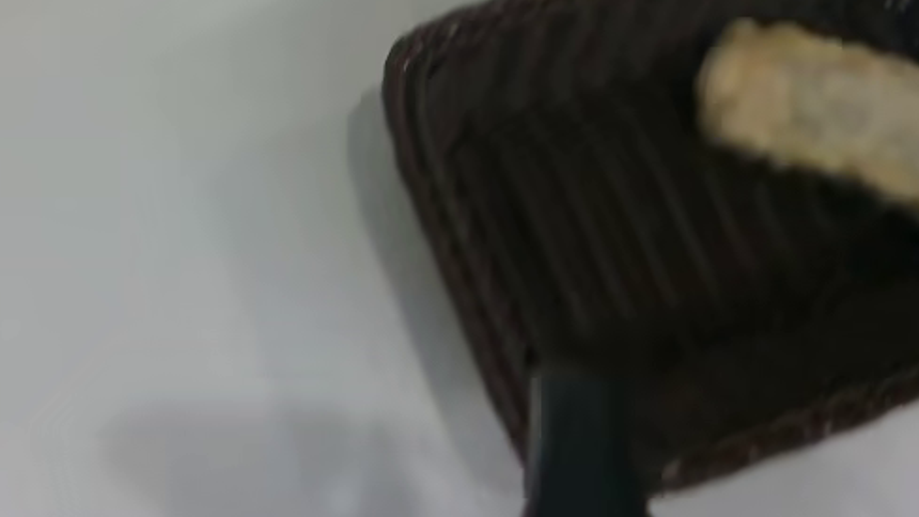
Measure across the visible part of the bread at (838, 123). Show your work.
Actual size ≈ 5.8 cm
Edges: (821, 173), (865, 47)
Size in pixels = √((865 - 821)² + (173 - 47)²) = 133 px
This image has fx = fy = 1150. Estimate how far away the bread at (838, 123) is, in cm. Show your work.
Distance from the camera = focal length · actual size / size in pixels = 1150 · 5.8 / 133 = 50.2 cm
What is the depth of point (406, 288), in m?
0.525
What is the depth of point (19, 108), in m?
0.529
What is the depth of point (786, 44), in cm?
50.7
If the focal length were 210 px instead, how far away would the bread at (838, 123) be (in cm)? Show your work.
Distance from the camera = focal length · actual size / size in pixels = 210 · 5.8 / 133 = 9.2 cm
